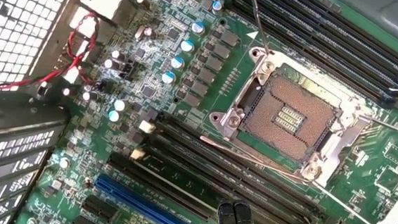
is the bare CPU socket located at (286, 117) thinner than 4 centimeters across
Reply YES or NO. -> NO
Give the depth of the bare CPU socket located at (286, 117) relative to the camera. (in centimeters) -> 20.7
